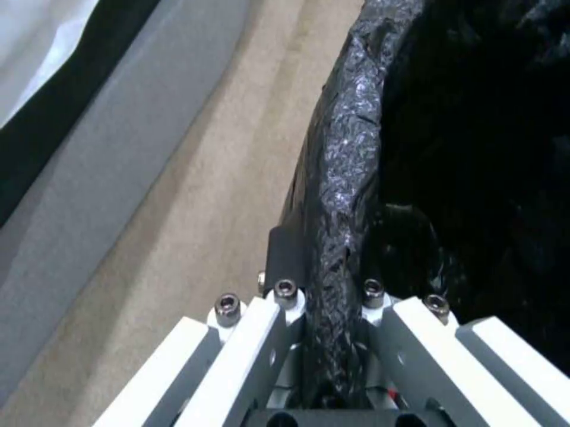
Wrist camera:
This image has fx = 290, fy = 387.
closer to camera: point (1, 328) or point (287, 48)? point (1, 328)
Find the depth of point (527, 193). about 197 mm
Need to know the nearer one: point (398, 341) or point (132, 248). point (398, 341)
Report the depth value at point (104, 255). about 505 mm
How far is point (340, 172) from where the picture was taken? about 103 mm
